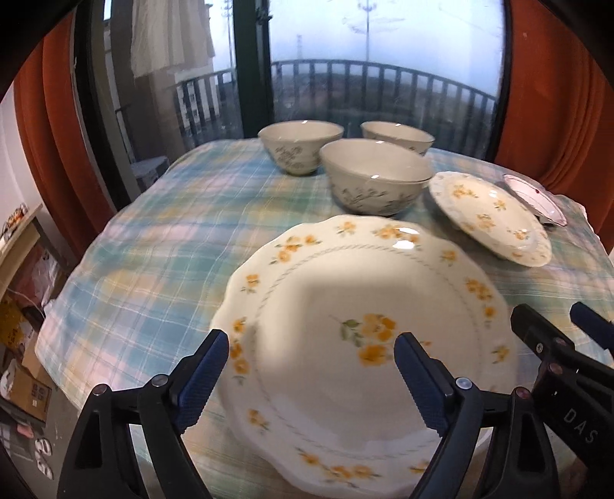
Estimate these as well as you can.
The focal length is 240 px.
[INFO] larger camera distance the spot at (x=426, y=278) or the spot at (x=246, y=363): spot at (x=426, y=278)
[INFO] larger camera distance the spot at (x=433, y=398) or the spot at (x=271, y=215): spot at (x=271, y=215)
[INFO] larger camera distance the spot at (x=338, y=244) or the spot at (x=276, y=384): spot at (x=338, y=244)
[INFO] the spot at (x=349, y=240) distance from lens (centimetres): 20.1
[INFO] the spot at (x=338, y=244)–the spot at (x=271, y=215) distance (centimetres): 10.0
